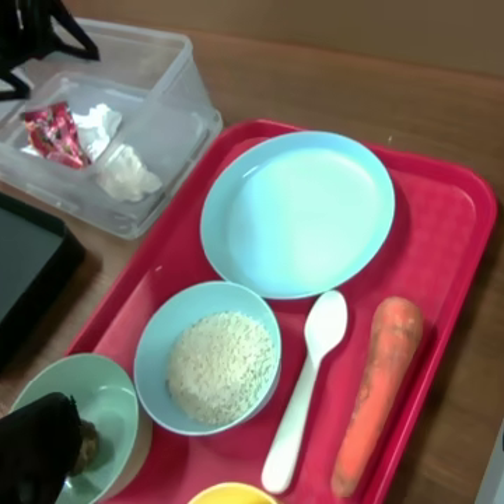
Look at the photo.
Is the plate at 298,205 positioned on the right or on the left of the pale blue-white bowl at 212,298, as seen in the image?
right

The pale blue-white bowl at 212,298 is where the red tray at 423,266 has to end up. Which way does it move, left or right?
left

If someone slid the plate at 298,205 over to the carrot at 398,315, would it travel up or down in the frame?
down

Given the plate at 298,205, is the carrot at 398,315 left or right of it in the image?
right

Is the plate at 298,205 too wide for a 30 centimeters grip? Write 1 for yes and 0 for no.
0

